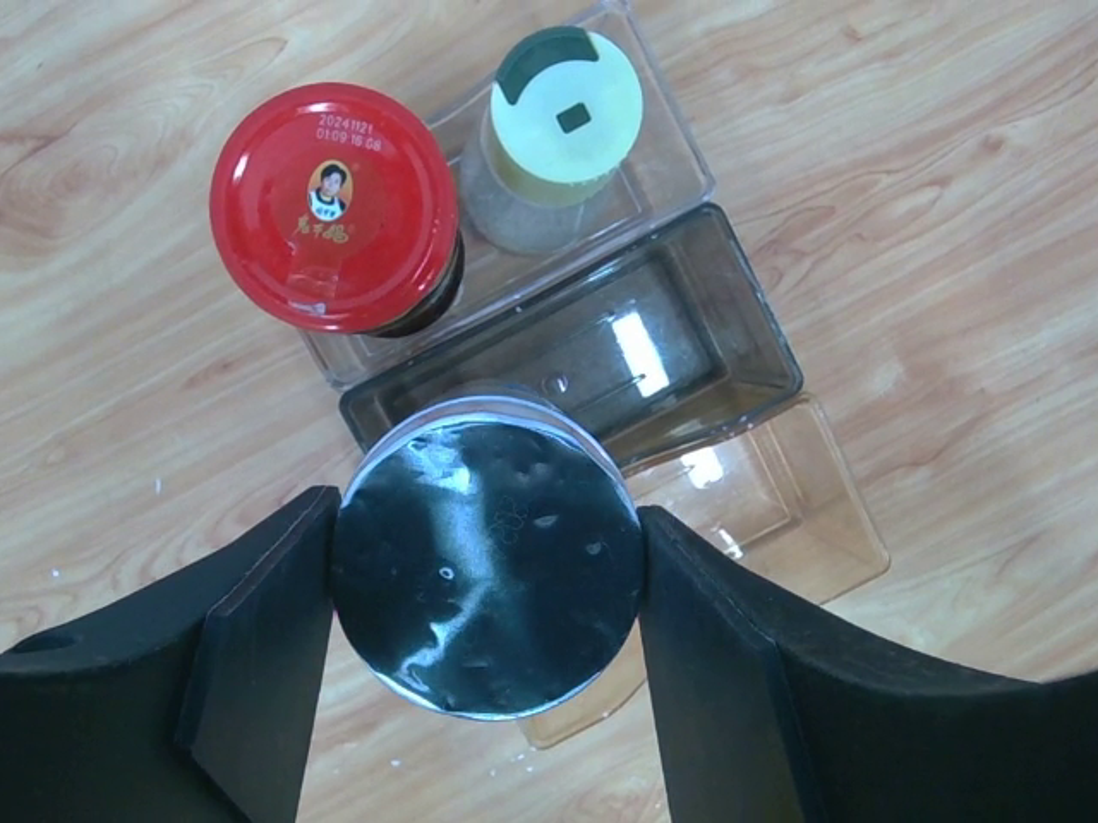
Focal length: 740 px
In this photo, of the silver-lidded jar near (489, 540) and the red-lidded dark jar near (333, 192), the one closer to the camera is the silver-lidded jar.
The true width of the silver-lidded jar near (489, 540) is 54mm.
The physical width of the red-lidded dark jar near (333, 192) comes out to 65mm.
